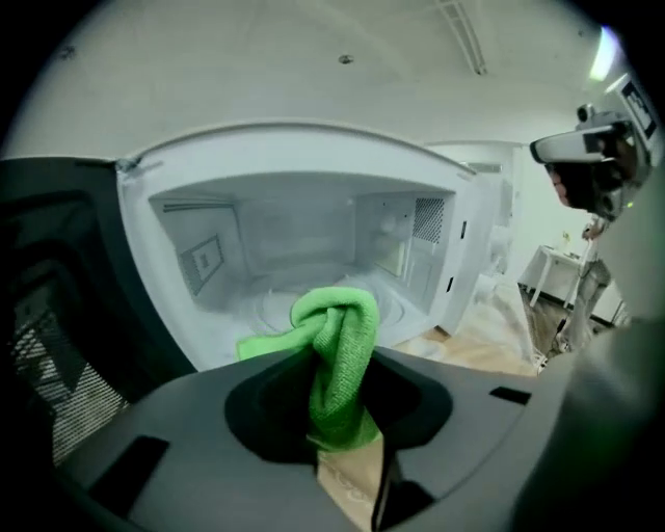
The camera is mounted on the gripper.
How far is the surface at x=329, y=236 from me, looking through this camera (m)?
Somewhere near 0.392m.

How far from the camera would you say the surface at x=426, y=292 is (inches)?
Around 8.4in.

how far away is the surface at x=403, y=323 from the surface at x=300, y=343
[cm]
Roughly 17.2cm.

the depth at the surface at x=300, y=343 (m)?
Its depth is about 0.090m.

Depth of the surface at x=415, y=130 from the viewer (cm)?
The depth is 218.7cm.

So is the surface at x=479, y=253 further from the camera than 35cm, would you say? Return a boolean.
False

